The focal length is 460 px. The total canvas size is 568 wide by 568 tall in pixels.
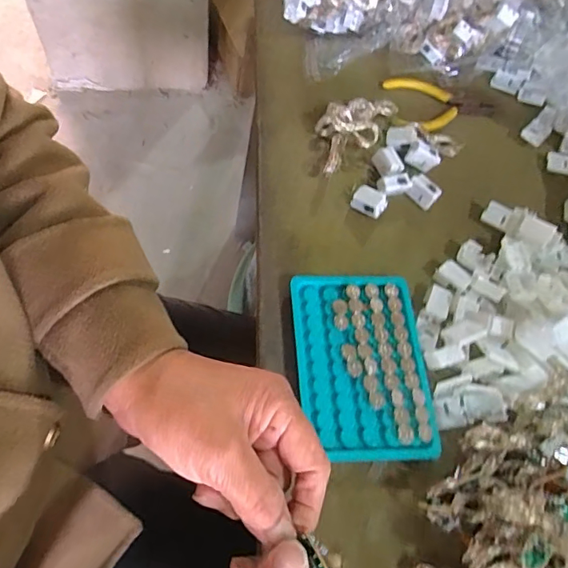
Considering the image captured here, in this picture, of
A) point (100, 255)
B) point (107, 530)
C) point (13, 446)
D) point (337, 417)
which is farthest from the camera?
point (107, 530)

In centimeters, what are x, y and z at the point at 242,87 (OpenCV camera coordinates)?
(-11.9, -55.2, 122.1)

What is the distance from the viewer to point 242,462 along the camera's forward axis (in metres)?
0.224

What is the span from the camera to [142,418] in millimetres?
227

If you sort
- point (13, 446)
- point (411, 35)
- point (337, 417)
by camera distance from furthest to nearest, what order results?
point (411, 35)
point (337, 417)
point (13, 446)

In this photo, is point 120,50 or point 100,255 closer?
point 100,255

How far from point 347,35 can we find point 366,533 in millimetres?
438

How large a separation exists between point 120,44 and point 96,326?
112.1 cm

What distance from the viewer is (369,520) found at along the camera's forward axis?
1.062 feet

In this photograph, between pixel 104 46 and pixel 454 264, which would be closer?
pixel 454 264

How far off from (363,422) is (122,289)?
0.629 ft

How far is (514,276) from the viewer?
38.7 centimetres

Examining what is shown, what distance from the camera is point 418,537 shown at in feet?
1.074

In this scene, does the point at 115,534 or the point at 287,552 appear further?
the point at 115,534

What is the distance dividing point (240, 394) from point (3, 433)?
0.117 meters

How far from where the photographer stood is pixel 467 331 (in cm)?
35.5

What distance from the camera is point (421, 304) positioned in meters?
0.387

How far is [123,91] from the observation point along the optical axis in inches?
48.58

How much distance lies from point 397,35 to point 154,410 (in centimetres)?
42.9

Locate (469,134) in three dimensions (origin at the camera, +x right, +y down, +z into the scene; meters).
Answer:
(0.182, -0.150, 0.460)

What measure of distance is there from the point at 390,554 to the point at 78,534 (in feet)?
0.739

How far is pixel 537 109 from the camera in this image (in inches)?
18.76

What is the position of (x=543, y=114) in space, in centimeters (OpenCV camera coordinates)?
(25.9, -17.2, 47.3)
